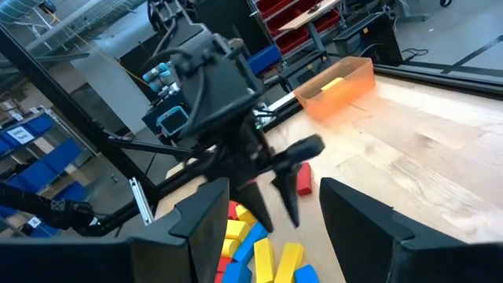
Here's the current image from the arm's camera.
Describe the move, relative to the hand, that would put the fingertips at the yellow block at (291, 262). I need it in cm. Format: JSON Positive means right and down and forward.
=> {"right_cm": 4.2, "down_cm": 22.0, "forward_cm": 17.1}
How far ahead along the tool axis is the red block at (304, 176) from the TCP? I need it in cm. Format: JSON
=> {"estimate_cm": 32.6}
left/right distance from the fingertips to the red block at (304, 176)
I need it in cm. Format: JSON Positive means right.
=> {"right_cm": 8.5}
